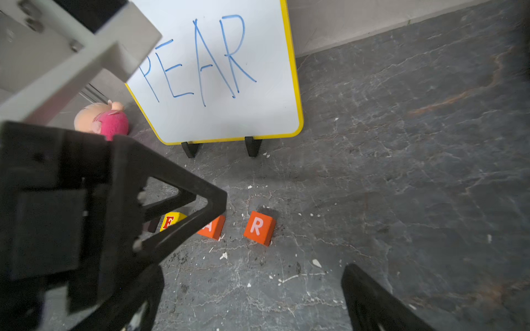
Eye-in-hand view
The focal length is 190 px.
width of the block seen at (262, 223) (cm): 3.1
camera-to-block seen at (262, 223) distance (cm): 21.7
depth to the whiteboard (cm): 26.8
